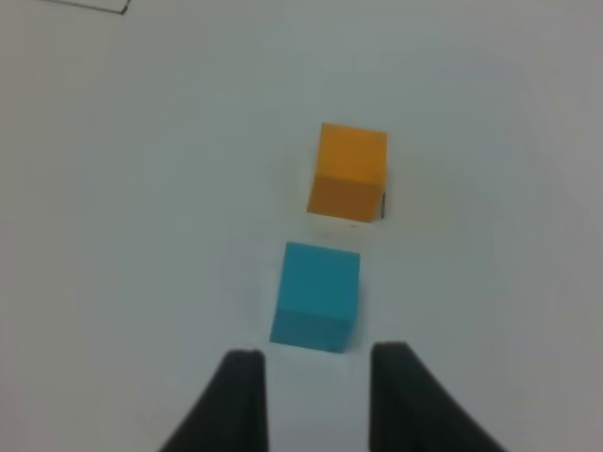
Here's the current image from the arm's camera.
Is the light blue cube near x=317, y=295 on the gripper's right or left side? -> right
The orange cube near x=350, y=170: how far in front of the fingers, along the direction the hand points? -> approximately 0.285 m
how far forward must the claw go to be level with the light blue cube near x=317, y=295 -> approximately 0.215 m
